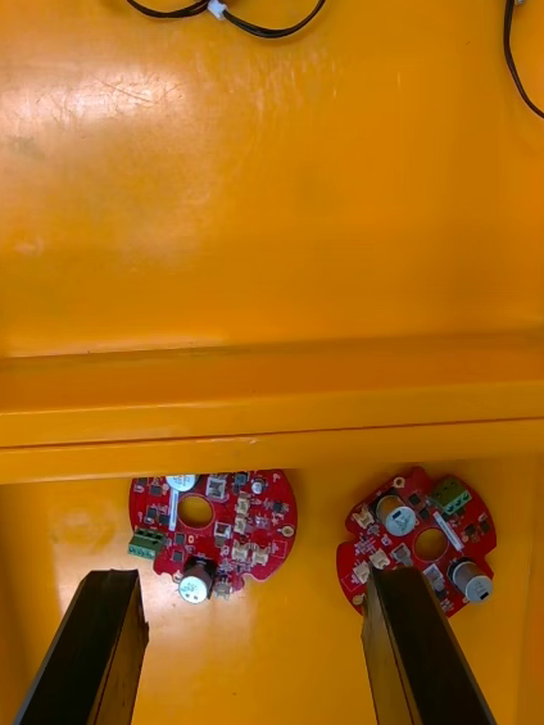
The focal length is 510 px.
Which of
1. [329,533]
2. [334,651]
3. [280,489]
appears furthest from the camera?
[334,651]

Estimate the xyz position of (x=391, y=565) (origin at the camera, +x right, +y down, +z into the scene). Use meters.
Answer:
(0.065, 0.109, 0.276)

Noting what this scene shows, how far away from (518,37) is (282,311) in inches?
6.34

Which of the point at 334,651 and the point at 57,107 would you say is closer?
the point at 57,107

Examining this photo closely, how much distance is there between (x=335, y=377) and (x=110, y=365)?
0.108 m

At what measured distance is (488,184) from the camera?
0.237 metres

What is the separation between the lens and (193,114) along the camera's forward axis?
0.734ft

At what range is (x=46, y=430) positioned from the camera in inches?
7.69

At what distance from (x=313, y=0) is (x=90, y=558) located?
0.302 m

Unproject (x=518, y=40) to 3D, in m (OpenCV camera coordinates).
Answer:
(0.110, -0.143, 0.220)

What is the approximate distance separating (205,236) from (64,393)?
9.6cm

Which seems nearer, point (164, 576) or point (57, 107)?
point (57, 107)

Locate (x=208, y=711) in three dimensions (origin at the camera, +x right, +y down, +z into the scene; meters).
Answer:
(-0.039, 0.216, 0.314)

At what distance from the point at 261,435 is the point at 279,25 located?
177 mm

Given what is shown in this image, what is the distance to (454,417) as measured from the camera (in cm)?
20.0

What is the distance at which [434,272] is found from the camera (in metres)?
0.247

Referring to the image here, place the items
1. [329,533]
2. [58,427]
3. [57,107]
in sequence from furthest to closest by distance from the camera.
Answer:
[329,533] → [57,107] → [58,427]

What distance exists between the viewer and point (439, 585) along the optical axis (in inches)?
11.16

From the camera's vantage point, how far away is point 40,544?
281mm

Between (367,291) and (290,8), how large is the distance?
13.1cm

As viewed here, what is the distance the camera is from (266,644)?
0.301m

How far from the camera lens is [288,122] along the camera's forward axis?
0.742 feet

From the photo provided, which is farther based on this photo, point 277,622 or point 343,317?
point 277,622
